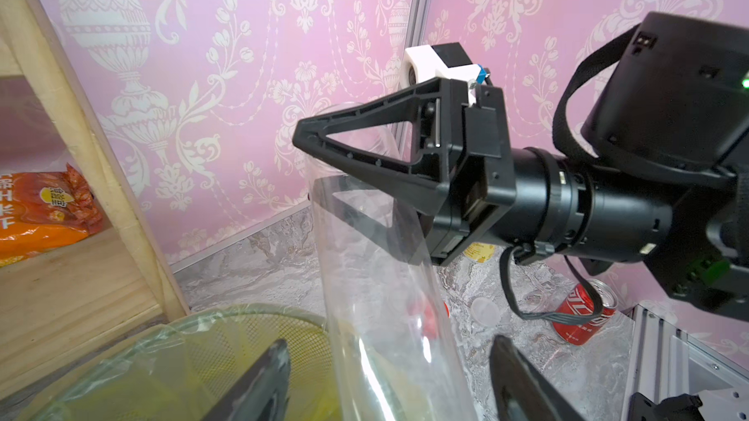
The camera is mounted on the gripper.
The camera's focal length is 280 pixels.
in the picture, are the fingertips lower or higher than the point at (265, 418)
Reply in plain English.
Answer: The fingertips are higher in the picture.
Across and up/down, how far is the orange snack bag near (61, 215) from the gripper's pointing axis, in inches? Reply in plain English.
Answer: Move the gripper 13.6 inches to the left and 2.5 inches down.
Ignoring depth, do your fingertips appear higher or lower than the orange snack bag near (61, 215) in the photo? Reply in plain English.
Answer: In the photo, the fingertips appear lower than the orange snack bag near (61, 215).
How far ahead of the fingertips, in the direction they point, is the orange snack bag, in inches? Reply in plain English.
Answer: About 7.3 inches along the axis.
